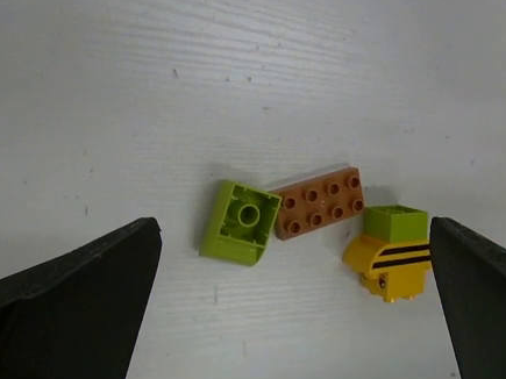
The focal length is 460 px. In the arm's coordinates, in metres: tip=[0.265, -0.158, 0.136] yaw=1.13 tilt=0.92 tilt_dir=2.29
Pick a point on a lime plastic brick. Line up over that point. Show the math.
Lime plastic brick: at (244, 212)
Spot straight below the gripper: (196, 192)
Error right in the picture ≈ 0.024 m
Error up in the picture ≈ -0.012 m
Picture right, in the arm's axes = (cos(yaw), sin(yaw)) = (cos(1.13), sin(1.13)) = (0.427, 0.904)
Picture up, in the arm's axes = (-sin(yaw), cos(yaw)) = (-0.904, 0.427)
Move = error right × picture right + error up × picture up = 0.024 × (0.427, 0.904) + (-0.012) × (-0.904, 0.427) = (0.021, 0.017) m
New position = tip + move = (0.265, -0.158) + (0.021, 0.017) = (0.286, -0.141) m
Length of the move = √(0.021² + 0.017²) = 0.027 m
Lined up before moving (within 0.02 m)? 0.027 ≥ 0.02, so no
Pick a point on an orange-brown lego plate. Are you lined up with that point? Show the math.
Orange-brown lego plate: at (325, 200)
Spot straight below the gripper: (196, 192)
Error right in the picture ≈ 0.080 m
Error up in the picture ≈ -0.009 m
Picture right, in the arm's axes = (cos(yaw), sin(yaw)) = (cos(1.13), sin(1.13)) = (0.427, 0.904)
Picture up, in the arm's axes = (-sin(yaw), cos(yaw)) = (-0.904, 0.427)
Move = error right × picture right + error up × picture up = 0.080 × (0.427, 0.904) + (-0.009) × (-0.904, 0.427) = (0.042, 0.068) m
New position = tip + move = (0.265, -0.158) + (0.042, 0.068) = (0.307, -0.090) m
Length of the move = √(0.042² + 0.068²) = 0.080 m
Lined up (within 0.02 m)? 0.080 ≥ 0.02, so no
